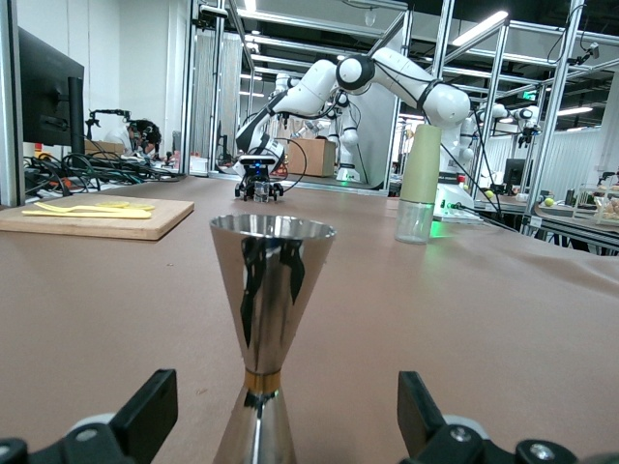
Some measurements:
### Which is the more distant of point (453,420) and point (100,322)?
point (100,322)

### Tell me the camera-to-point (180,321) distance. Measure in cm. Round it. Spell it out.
thirty-one centimetres

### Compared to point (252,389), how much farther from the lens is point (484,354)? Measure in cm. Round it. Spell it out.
fifteen centimetres

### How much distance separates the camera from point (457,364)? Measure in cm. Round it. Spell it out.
twenty-nine centimetres

